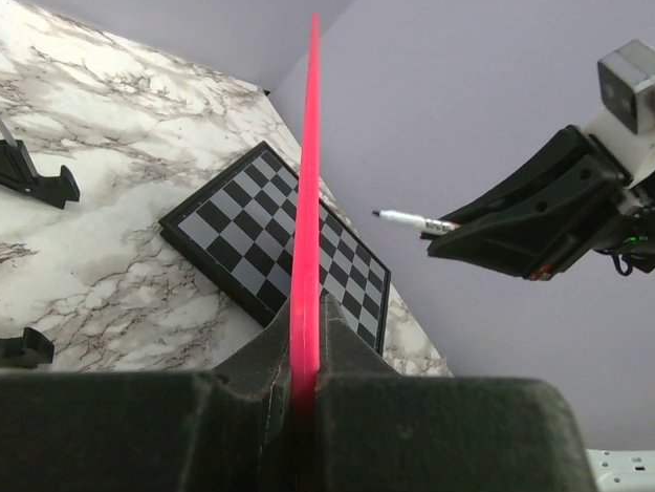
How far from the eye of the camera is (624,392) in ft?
2.117

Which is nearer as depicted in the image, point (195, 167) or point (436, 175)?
point (195, 167)

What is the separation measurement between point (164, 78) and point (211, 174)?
180 mm

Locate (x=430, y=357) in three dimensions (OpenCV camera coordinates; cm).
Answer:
(17.8, 19.3, 70.6)

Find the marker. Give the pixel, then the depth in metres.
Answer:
[413, 219], 0.282 metres

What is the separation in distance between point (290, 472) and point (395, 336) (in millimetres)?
604

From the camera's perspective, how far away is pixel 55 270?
0.315 metres

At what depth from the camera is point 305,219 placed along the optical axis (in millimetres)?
123

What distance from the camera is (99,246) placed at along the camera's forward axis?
1.166 feet

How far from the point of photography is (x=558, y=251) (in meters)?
0.288

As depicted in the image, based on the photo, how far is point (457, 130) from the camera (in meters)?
0.728

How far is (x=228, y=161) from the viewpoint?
59.5 cm

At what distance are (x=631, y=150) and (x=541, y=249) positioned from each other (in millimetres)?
83

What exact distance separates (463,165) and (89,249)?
60.4cm

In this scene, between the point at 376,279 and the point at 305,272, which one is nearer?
the point at 305,272

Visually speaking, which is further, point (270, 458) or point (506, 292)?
point (506, 292)

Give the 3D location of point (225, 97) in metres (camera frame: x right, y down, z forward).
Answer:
(-0.174, -0.255, 0.707)

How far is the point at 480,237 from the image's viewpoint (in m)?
0.292
